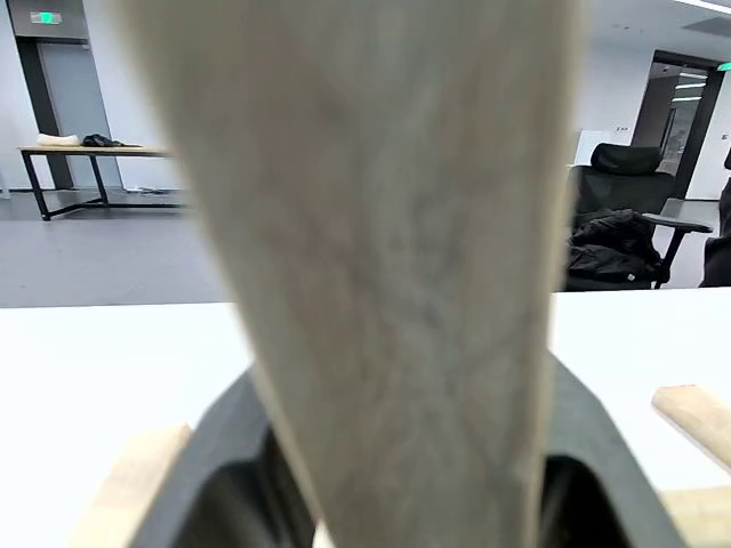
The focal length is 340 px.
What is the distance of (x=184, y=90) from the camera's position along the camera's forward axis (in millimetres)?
41

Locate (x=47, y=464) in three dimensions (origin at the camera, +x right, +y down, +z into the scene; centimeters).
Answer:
(-24.6, 12.6, 24.9)

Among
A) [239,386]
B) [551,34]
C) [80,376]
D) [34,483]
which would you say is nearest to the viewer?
[551,34]

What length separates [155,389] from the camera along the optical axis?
12.89 inches

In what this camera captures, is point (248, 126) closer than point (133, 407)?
Yes

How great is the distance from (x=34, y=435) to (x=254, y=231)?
362 millimetres

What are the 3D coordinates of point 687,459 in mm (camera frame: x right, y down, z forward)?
(254, 140, 285)

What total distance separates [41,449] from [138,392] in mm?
76

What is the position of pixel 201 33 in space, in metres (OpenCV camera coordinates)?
(-0.021, -0.029, 0.039)

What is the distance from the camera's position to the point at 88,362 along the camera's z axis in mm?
353

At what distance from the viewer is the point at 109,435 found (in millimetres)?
278

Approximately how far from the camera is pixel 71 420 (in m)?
0.29

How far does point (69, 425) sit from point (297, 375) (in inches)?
13.75

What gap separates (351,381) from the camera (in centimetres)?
5.3

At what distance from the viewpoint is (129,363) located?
0.36 meters

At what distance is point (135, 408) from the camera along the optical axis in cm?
30.5

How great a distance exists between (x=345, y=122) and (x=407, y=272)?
0.067 feet

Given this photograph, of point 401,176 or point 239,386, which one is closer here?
point 401,176

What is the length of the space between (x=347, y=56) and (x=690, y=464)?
1.281 feet

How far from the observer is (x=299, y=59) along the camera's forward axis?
1.58 inches

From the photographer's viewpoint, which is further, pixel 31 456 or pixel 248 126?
pixel 31 456

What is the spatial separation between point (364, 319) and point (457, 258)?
16 mm

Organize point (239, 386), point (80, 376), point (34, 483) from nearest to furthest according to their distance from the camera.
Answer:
point (239, 386)
point (34, 483)
point (80, 376)
